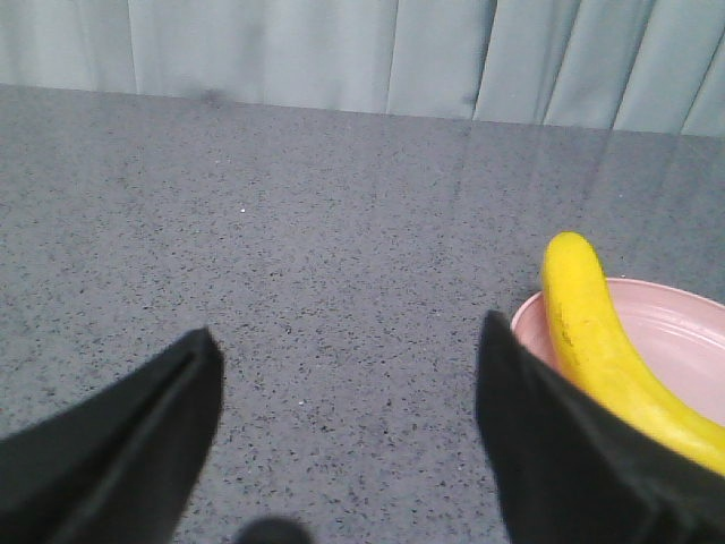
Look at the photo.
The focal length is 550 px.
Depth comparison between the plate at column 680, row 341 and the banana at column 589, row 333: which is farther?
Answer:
I'd go with the plate.
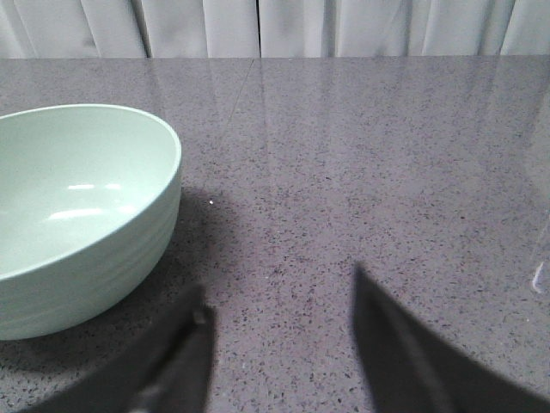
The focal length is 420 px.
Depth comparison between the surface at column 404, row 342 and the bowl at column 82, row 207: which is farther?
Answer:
I'd go with the bowl at column 82, row 207.
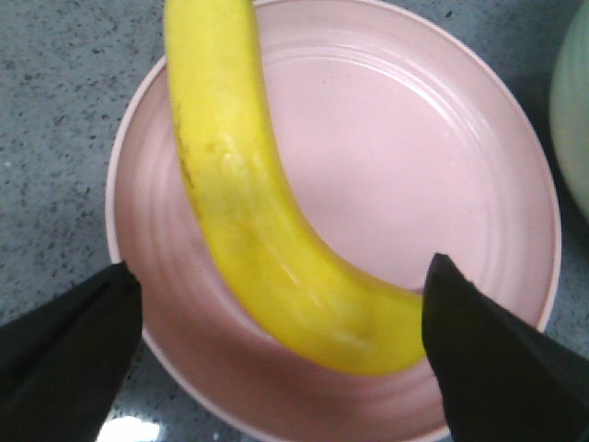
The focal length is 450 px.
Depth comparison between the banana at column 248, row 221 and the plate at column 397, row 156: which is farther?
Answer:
I'd go with the plate.
